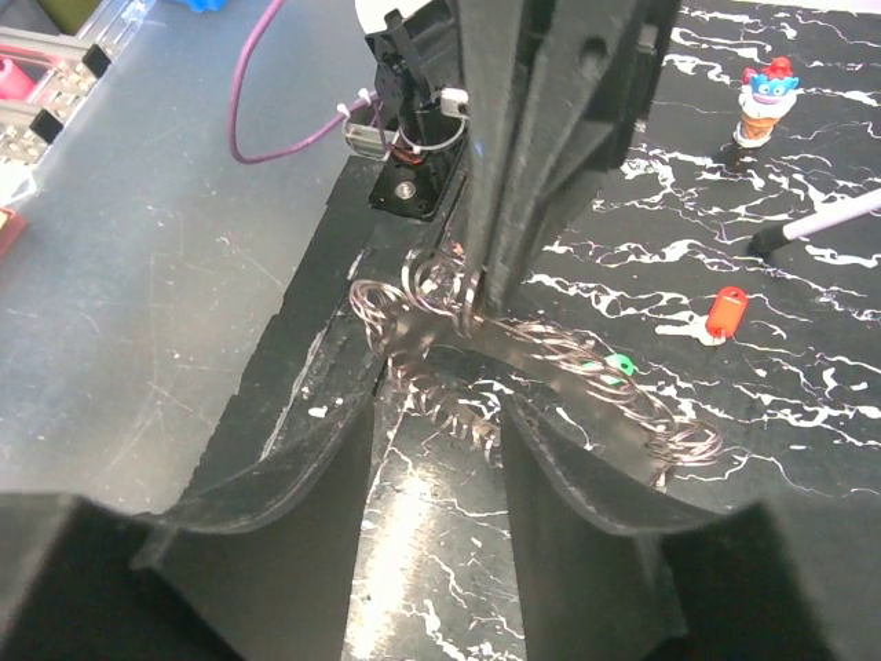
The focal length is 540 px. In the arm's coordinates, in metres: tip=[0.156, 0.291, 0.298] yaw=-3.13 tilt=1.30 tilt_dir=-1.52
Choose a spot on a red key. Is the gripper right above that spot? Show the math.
Red key: pixel (733, 302)
Spot straight below the gripper: (486, 518)
Error right in the picture ~ 0.206 m
Error up in the picture ~ 0.164 m
Picture right, in the arm's axes = (cos(yaw), sin(yaw)) = (cos(-3.13), sin(-3.13)) = (-1.000, -0.012)
Picture up, in the arm's axes = (-sin(yaw), cos(yaw)) = (0.012, -1.000)
Move = error right * picture right + error up * picture up = 0.206 * (-1.000, -0.012) + 0.164 * (0.012, -1.000) = (-0.204, -0.166) m
Target = tip + move = (0.156, 0.291) + (-0.204, -0.166) = (-0.048, 0.125) m
Distance to move = sqrt((-0.204)**2 + (-0.166)**2) = 0.263 m
Lined up (within 0.02 m)? 0.263 >= 0.02, so no
